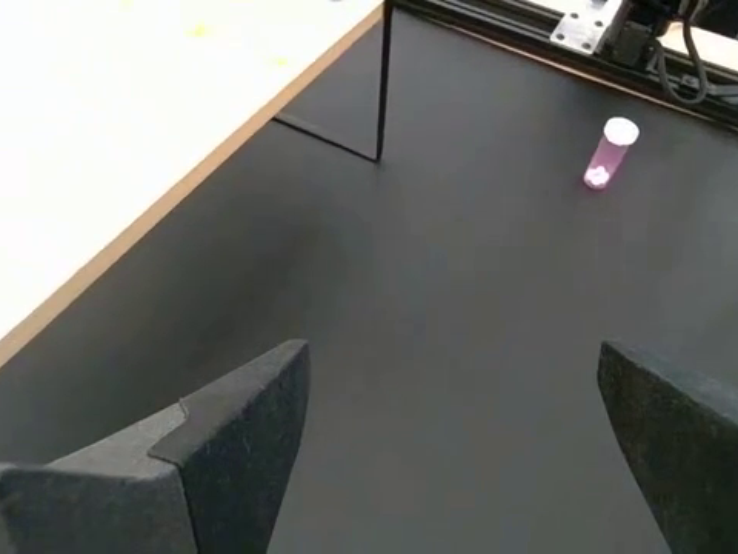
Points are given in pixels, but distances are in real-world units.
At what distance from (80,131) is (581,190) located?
385 mm

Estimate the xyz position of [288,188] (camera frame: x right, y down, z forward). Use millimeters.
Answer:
(-69, -76, 438)

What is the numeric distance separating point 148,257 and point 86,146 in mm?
151

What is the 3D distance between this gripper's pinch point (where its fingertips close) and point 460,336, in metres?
0.258

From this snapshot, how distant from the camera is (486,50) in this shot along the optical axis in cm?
55.8

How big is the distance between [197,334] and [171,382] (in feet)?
0.122

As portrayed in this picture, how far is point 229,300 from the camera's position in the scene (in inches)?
14.84

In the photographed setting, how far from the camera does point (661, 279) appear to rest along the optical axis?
15.32 inches

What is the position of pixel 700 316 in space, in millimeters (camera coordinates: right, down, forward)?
(260, 31, 370)

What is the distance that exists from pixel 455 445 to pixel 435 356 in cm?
6.3

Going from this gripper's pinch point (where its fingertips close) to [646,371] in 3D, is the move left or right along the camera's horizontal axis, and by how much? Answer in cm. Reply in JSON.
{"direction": "right", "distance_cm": 3.1}

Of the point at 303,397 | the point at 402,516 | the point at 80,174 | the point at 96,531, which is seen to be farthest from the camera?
the point at 402,516

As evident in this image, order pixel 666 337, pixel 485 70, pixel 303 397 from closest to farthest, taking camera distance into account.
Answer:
1. pixel 303 397
2. pixel 666 337
3. pixel 485 70

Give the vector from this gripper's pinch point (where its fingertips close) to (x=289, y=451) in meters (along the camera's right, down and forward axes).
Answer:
(-0.033, 0.013, -0.012)

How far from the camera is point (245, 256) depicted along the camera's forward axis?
0.399 m

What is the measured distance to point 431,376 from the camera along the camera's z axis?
0.344 metres

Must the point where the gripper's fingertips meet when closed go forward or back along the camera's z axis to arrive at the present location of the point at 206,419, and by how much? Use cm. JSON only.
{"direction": "back", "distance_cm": 3.7}

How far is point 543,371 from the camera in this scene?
34.6cm

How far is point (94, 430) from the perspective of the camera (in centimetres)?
32.5

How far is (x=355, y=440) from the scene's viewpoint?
32.0cm

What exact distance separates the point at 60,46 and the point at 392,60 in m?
0.330

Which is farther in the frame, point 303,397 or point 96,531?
point 303,397

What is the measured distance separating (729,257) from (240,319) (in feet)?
1.328

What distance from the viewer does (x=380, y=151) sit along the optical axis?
1.477 ft

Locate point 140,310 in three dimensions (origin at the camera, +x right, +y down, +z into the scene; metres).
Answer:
(-0.165, 0.024, 0.373)

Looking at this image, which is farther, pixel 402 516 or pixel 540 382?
pixel 540 382

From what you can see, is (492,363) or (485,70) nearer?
(492,363)
